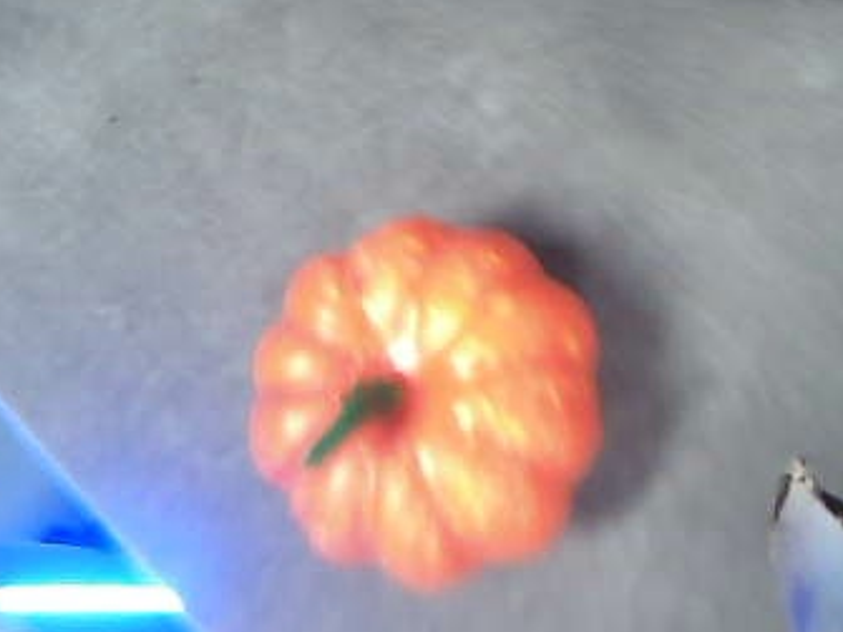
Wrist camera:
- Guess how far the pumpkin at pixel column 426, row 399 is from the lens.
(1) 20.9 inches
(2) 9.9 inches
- (2) 9.9 inches
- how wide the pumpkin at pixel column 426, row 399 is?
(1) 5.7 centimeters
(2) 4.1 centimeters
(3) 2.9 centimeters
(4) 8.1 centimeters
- (4) 8.1 centimeters
